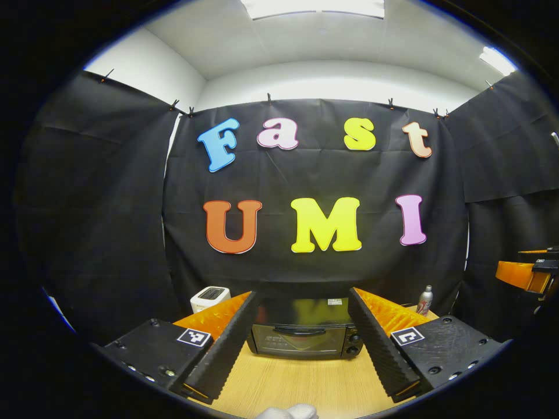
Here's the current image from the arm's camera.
Question: Estimate depth: the small metal bottle seen at (425, 299). Say it as you would aloud.
Answer: four hundred sixty millimetres

Question: is the black electric oven seen at (304, 333) more distant from the lens than the white toaster seen at (209, 298)
Answer: no

Question: does the camera sit more than 60 millimetres from pixel (398, 313)
Answer: yes

Question: Does pixel (456, 152) or pixel (325, 77) sit farther from the camera?
Answer: pixel (325, 77)

